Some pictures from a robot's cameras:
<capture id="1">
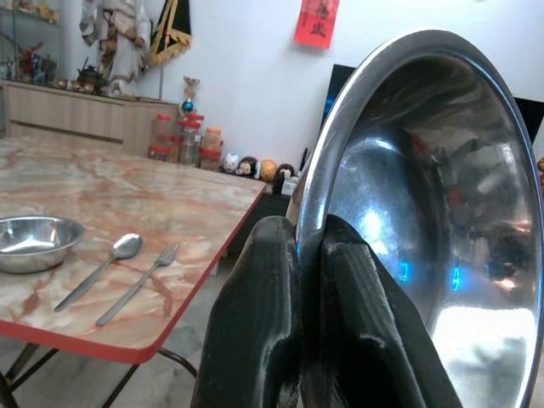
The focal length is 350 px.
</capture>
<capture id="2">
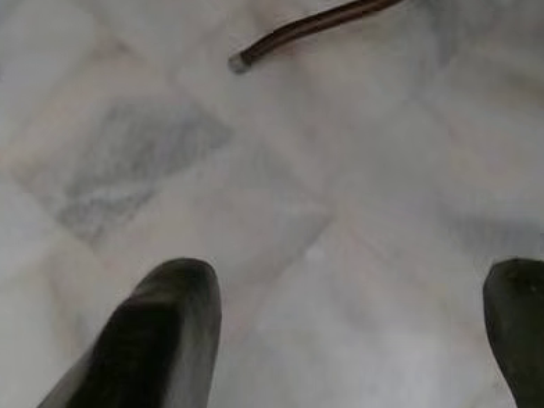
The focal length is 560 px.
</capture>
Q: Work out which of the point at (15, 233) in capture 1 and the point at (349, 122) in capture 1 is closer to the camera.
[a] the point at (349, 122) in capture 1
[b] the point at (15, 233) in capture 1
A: [a] the point at (349, 122) in capture 1
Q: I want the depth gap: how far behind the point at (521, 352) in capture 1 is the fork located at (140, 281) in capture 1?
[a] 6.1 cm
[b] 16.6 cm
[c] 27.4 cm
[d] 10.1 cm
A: [c] 27.4 cm
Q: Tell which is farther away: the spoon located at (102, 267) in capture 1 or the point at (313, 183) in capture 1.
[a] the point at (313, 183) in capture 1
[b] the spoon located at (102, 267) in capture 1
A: [b] the spoon located at (102, 267) in capture 1
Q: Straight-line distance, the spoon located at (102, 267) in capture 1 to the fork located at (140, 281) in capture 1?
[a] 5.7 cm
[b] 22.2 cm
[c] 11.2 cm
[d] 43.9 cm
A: [a] 5.7 cm
